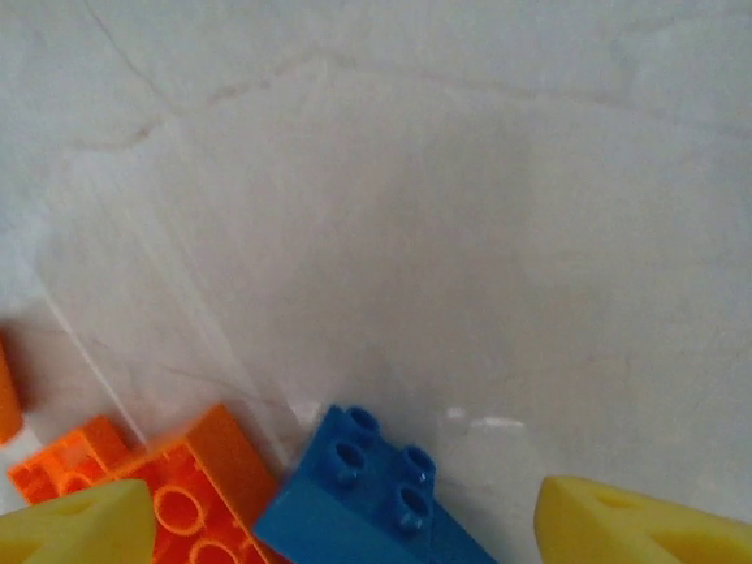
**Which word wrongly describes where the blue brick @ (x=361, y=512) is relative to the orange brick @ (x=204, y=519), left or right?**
Left.

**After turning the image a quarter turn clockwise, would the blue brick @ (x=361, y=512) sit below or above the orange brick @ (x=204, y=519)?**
Below.

